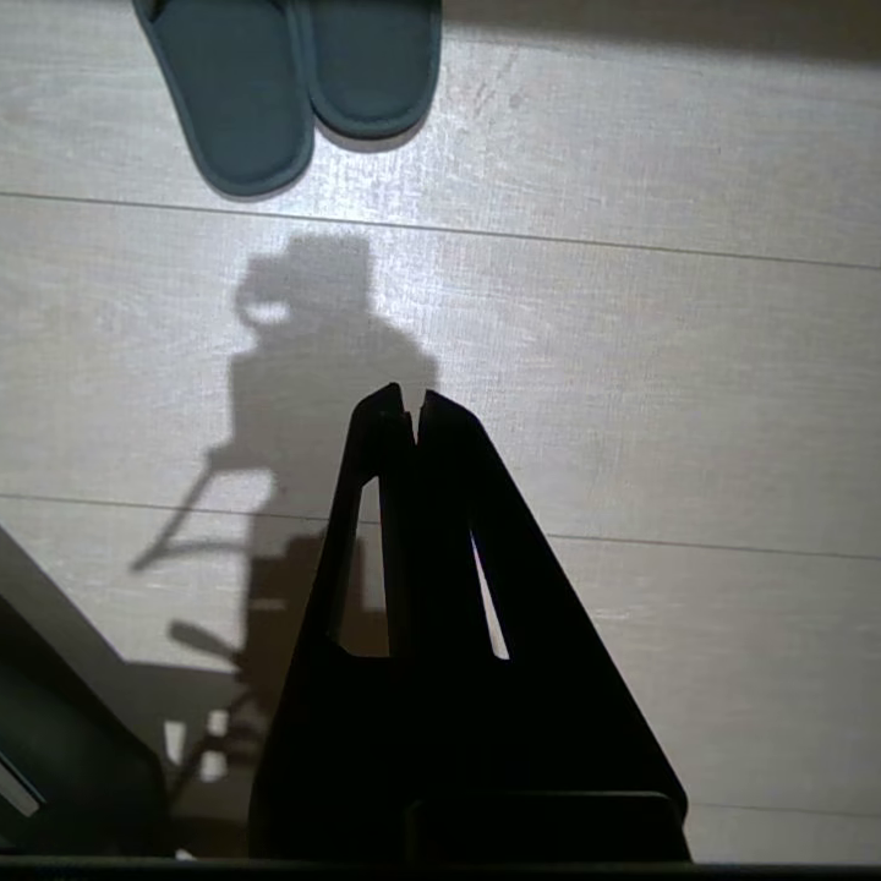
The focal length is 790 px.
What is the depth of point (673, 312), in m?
0.523
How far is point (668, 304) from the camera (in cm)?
52.2
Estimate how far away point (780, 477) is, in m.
0.544
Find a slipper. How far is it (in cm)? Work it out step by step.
Position in the image: (226, 50)
Endpoints: (173, 102), (301, 78)
Apparent size = sqrt((301 - 173)^2 + (102 - 78)^2) = 130 px
Real size: about 8.0 cm
Depth = focal length * real size / apparent size = 790 * 8.0 / 130 = 48.6 cm
